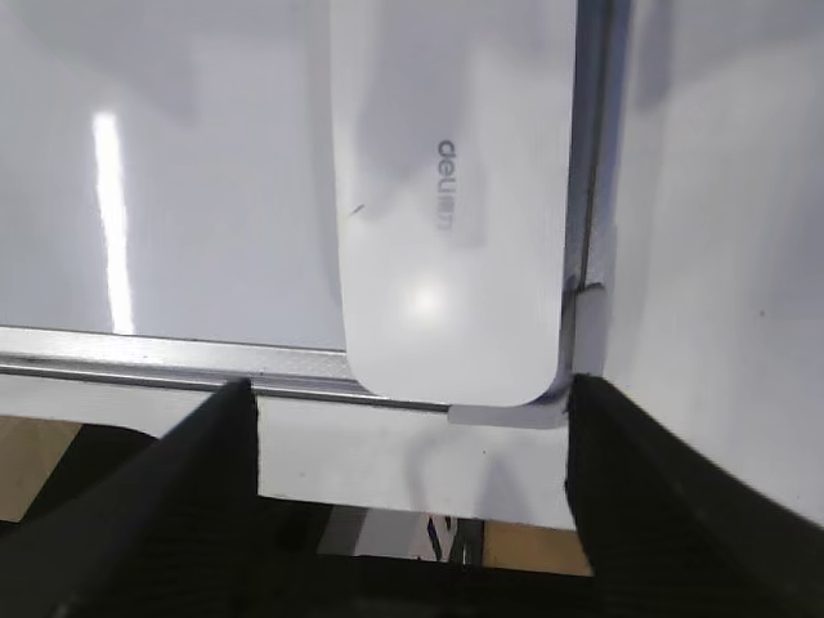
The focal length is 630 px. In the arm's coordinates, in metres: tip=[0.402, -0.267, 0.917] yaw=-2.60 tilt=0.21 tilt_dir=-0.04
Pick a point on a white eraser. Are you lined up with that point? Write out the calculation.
White eraser: at (451, 193)
Going straight down, the gripper lands at: (440, 313)
Error right in the image ≈ 0.002 m
Error up in the image ≈ 0.033 m
Image right, in the arm's axes = (cos(yaw), sin(yaw)) = (cos(-2.60), sin(-2.60)) = (-0.857, -0.516)
Image up, in the arm's axes = (-sin(yaw), cos(yaw)) = (0.516, -0.857)
Move = error right × image right + error up × image up = 0.002 × (-0.857, -0.516) + 0.033 × (0.516, -0.857) = (0.015, -0.029) m
Goal = tip + move = (0.402, -0.267) + (0.015, -0.029) = (0.417, -0.296) m
Distance to move = √(0.015² + (-0.029)²) = 0.033 m
Lined up (within 0.02 m)? 0.033 ≥ 0.02, so no
